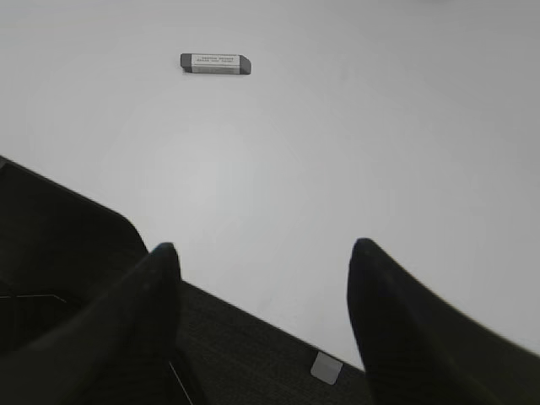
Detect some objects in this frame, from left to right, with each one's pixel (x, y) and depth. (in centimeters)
gray rectangular eraser: [191, 62]; 37.6 cm
gray rectangular eraser: [325, 368]; 93.5 cm

